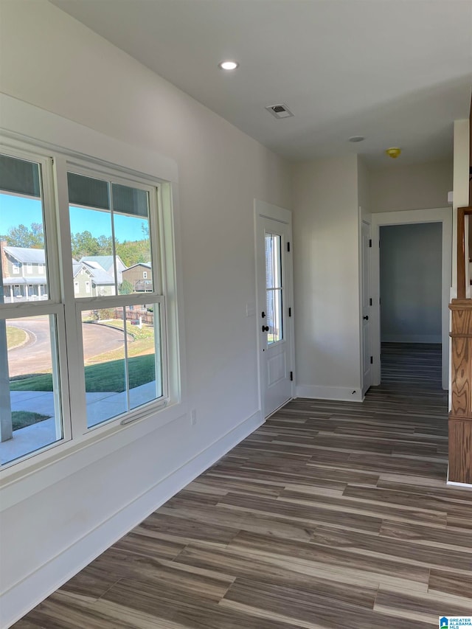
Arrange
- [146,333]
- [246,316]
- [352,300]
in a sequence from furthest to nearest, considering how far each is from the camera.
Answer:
[352,300] → [246,316] → [146,333]

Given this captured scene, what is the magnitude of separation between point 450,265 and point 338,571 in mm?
4033

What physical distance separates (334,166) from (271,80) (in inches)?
88.0

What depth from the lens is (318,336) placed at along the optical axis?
5.46 metres

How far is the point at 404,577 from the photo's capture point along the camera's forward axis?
2.20 m

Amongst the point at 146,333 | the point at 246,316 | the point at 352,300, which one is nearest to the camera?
the point at 146,333

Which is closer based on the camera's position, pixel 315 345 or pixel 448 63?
pixel 448 63

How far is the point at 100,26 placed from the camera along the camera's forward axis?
2.41 meters

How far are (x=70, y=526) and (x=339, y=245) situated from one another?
13.1 ft

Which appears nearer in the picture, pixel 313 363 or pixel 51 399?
pixel 51 399

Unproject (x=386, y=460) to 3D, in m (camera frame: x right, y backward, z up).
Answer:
(1.16, -3.60, -1.13)

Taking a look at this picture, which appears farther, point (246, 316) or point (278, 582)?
point (246, 316)

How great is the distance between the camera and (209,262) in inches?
142

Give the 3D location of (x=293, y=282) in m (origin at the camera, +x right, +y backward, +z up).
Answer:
(0.68, -5.51, 0.38)

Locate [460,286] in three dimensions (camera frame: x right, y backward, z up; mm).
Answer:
(1651, -3434, 206)

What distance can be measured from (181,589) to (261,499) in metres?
0.96

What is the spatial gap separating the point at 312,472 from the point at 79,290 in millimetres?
2136

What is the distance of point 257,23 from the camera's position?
242 centimetres

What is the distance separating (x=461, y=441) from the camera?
311cm

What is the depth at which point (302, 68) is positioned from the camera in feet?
9.80

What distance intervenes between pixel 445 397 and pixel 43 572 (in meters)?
4.58

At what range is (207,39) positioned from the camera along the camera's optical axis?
8.39 ft

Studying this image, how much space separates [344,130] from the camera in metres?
4.22
